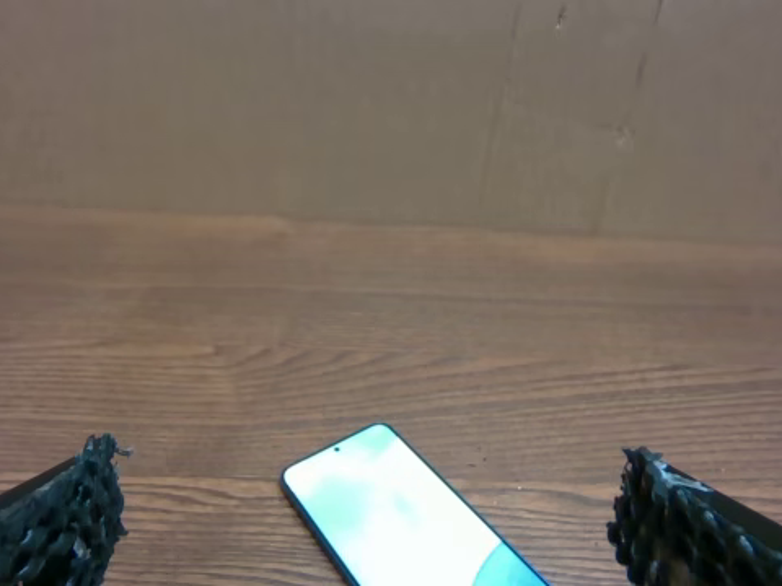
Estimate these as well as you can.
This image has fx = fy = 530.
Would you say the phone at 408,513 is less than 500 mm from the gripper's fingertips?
yes
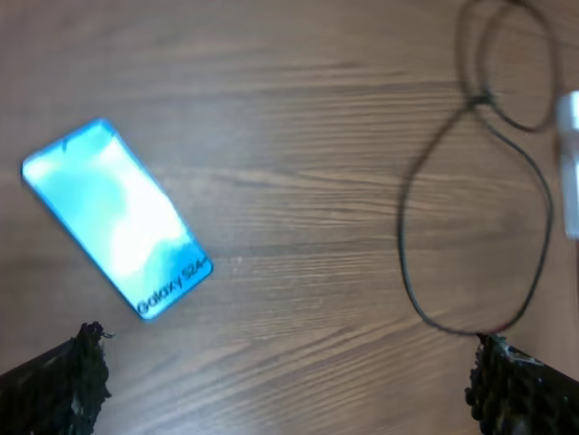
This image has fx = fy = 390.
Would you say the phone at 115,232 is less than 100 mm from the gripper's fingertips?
no
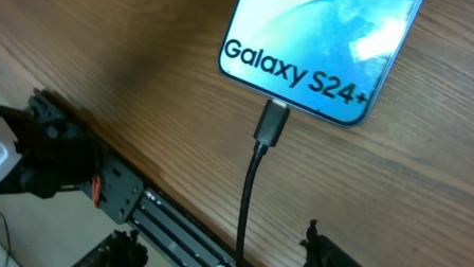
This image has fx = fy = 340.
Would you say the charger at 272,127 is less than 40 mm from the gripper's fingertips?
no
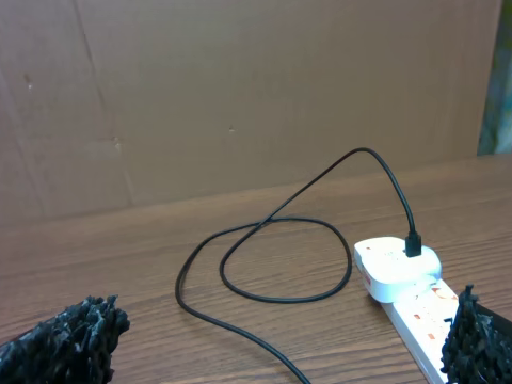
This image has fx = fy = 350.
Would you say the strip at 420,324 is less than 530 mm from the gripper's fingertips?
yes
